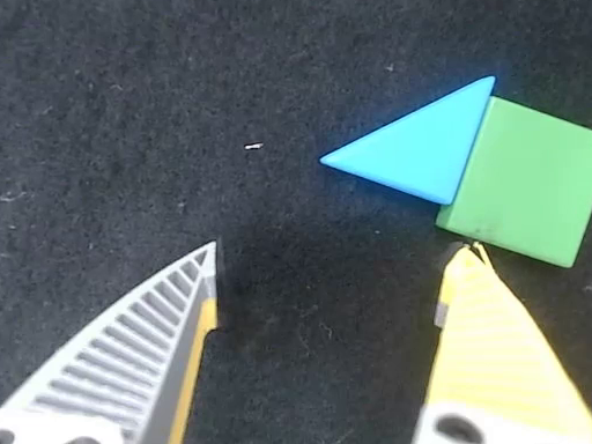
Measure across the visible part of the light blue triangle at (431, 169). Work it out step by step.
Real size ≈ 2.4 cm
Opposite edges: (405, 116), (448, 203)
Size in the image = √((448 - 405)² + (203 - 116)²) = 97 px
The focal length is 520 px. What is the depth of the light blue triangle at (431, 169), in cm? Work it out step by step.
Depth = focal length × real size / size in the image = 520 × 2.4 / 97 = 12.9 cm
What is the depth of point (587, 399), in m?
0.145
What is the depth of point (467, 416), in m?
0.073
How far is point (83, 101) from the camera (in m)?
0.131
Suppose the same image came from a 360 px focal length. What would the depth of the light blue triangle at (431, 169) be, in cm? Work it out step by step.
Depth = focal length × real size / size in the image = 360 × 2.4 / 97 = 8.9 cm
